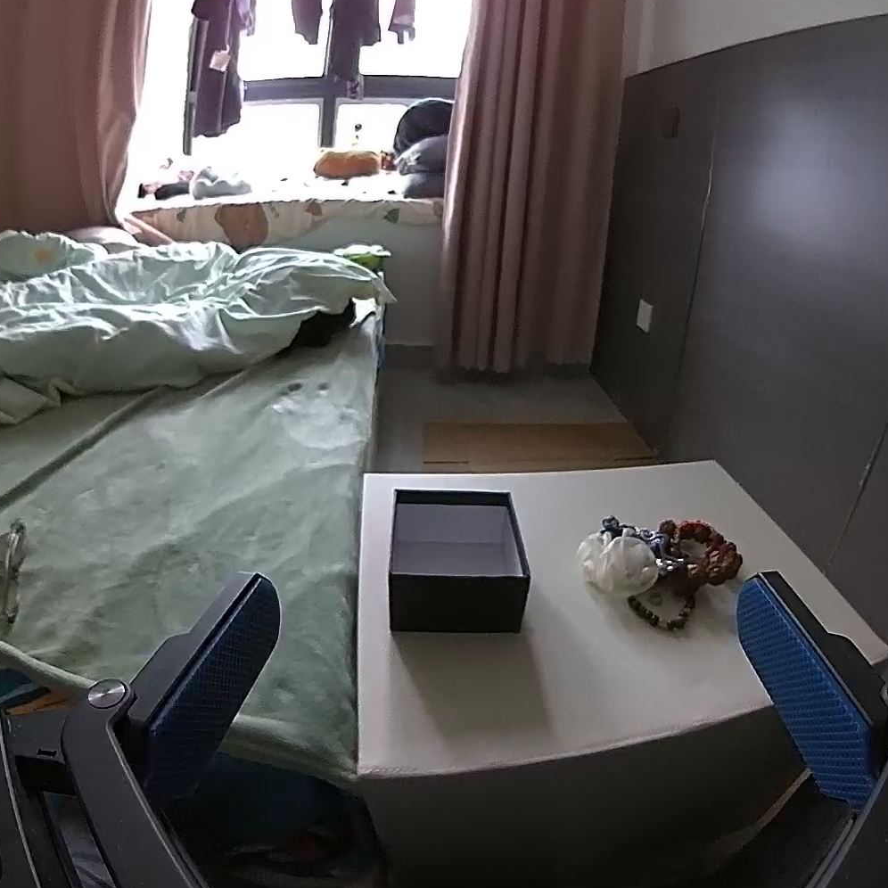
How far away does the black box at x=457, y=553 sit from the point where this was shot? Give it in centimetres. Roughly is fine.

Roughly 41 centimetres.

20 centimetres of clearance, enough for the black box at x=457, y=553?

Yes.

